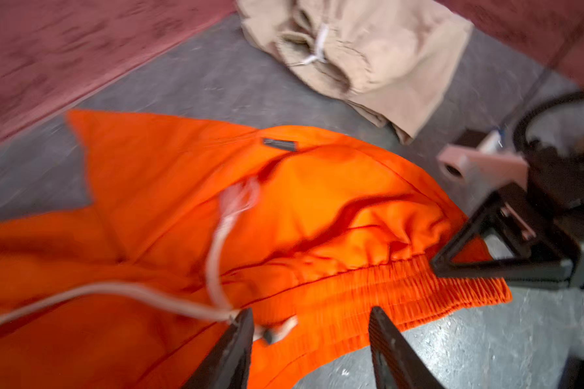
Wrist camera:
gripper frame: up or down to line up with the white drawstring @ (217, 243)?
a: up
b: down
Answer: b
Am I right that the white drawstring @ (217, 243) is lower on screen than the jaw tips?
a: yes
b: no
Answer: b
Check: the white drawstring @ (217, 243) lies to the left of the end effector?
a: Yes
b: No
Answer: a
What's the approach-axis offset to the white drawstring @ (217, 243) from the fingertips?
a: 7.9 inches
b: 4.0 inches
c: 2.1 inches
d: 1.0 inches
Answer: b
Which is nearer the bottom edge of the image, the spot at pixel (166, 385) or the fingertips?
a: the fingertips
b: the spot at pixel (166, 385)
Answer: b
